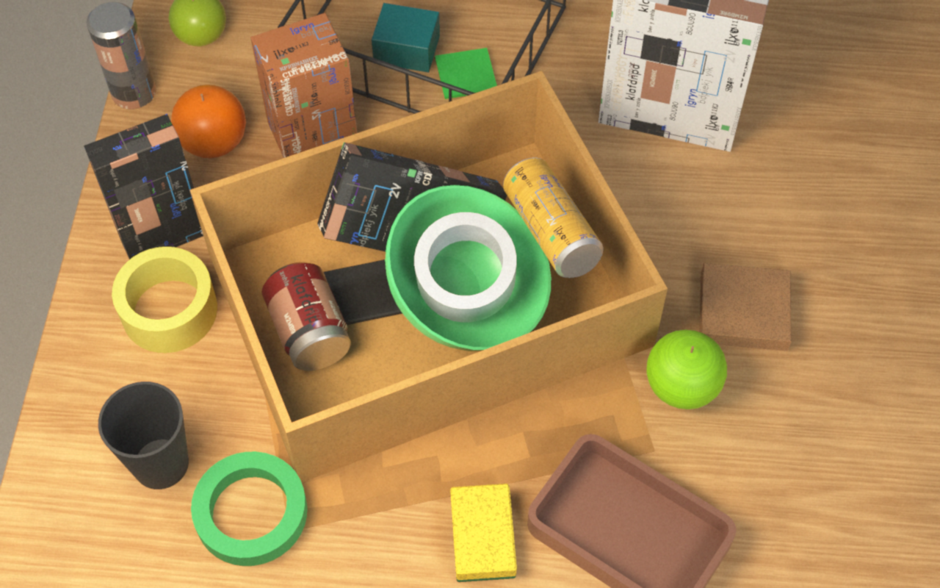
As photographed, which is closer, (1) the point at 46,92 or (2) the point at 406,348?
(2) the point at 406,348

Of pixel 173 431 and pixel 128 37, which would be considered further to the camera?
pixel 128 37

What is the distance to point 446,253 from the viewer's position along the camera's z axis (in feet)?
4.983

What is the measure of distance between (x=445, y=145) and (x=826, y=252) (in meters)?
0.438

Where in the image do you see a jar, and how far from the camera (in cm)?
(306, 316), 146.8 cm

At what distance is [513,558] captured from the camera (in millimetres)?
1384

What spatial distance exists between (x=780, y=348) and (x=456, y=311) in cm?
35.3

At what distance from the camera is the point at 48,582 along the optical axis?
1.401 m

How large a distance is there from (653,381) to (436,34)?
529mm

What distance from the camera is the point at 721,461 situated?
1.464 meters

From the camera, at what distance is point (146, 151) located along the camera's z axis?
1.442 meters

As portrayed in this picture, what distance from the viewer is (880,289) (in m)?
1.566

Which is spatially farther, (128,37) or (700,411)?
(128,37)

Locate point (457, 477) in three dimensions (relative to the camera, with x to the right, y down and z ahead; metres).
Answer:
(-0.013, 0.185, 1.455)

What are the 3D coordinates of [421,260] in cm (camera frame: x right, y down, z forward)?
(-4.9, -3.4, 145.0)

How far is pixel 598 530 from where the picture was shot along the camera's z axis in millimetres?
1423

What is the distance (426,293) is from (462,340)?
0.064m

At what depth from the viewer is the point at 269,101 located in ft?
5.231

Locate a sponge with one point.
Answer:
(483, 533)
